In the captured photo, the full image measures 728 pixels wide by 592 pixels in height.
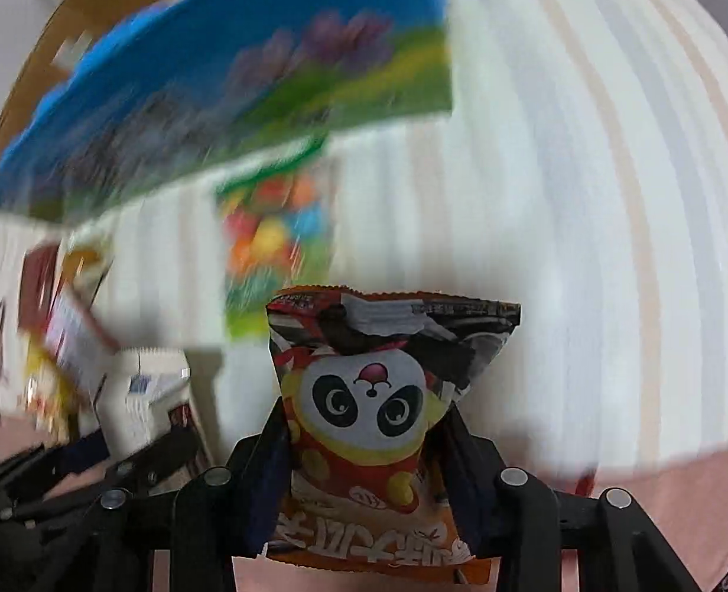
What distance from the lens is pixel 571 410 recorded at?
0.124 metres

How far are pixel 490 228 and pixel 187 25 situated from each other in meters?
0.146

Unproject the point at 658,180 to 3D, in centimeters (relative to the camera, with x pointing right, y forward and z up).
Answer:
(13.1, 11.8, 5.4)

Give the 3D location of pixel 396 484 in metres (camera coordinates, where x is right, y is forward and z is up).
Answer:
(0.009, 0.089, -0.050)

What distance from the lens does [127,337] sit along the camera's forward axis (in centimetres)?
19.5

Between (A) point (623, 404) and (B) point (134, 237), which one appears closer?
(A) point (623, 404)

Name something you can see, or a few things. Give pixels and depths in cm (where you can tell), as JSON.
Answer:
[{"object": "orange panda snack packet", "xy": [367, 426], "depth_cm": 8.8}, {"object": "white packet", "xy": [143, 403]}]

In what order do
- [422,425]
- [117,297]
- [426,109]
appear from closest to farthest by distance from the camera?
[422,425], [426,109], [117,297]

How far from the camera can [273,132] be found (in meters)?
0.177

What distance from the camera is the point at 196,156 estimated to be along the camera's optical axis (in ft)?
0.626

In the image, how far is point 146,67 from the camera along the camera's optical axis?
0.113 m

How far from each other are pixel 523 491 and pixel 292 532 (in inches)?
2.82

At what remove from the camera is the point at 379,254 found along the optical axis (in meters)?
0.154

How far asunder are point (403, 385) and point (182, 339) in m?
0.143

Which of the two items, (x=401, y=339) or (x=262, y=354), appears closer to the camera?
(x=401, y=339)

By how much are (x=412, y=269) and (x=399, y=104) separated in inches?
3.21

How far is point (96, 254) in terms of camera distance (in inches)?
8.49

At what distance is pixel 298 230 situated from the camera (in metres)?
0.167
